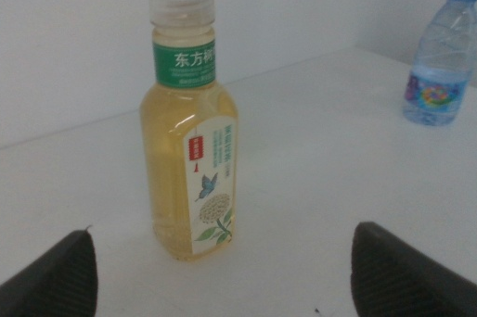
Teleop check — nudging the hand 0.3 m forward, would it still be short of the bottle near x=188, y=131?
No

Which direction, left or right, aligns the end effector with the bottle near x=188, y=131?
Left

